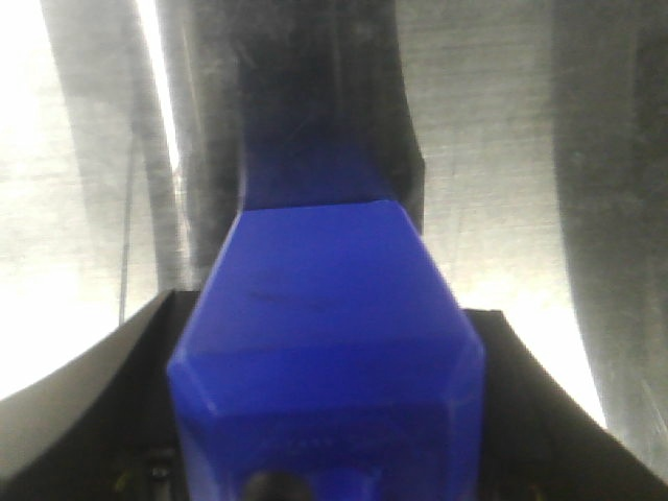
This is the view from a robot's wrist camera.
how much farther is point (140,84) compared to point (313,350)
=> 56 millimetres, approximately.
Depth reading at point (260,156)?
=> 132 millimetres or so.
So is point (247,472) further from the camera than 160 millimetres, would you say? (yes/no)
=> No
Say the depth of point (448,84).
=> Its depth is about 125 millimetres.
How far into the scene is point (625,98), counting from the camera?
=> About 127 millimetres from the camera.
